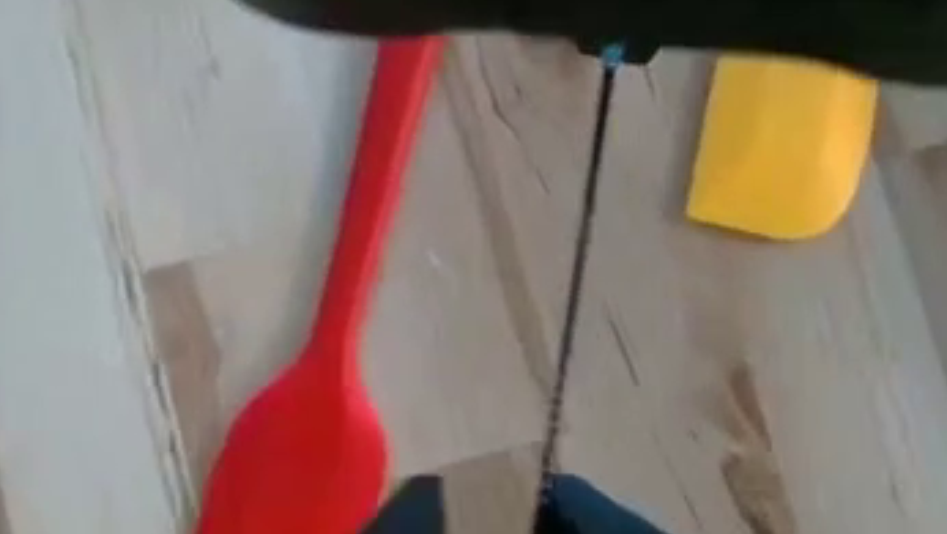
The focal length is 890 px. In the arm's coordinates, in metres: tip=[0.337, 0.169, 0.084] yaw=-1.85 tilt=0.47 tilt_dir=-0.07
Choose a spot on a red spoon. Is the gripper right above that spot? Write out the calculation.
Red spoon: at (299, 477)
Going straight down, the gripper lands at: (506, 478)
Error right in the image ≈ -0.046 m
Error up in the image ≈ 0.000 m
Image right, in the arm's axes = (cos(yaw), sin(yaw)) = (cos(-1.85), sin(-1.85)) = (-0.276, -0.961)
Image up, in the arm's axes = (-sin(yaw), cos(yaw)) = (0.961, -0.276)
Move = error right × image right + error up × image up = -0.046 × (-0.276, -0.961) + 0.000 × (0.961, -0.276) = (0.013, 0.044) m
Target = tip + move = (0.337, 0.169) + (0.013, 0.044) = (0.350, 0.213) m
Length of the move = √(0.013² + 0.044²) = 0.046 m
Lined up (within 0.02 m)? 0.046 ≥ 0.02, so no
